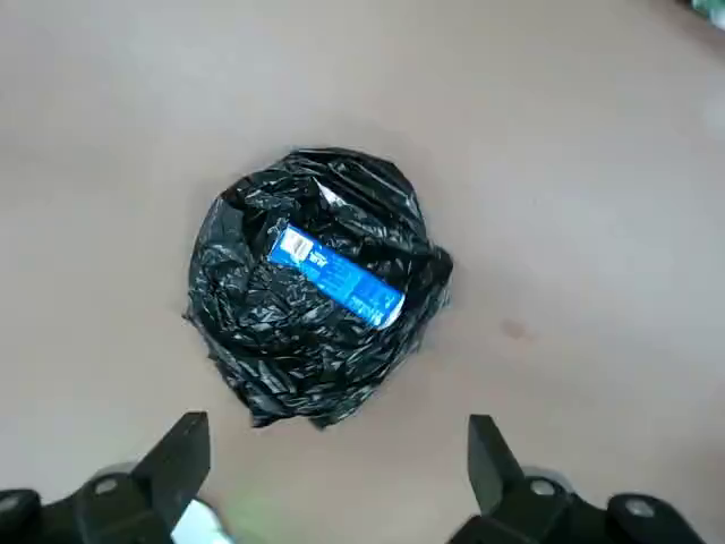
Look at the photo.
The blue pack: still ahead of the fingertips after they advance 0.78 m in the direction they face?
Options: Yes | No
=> No
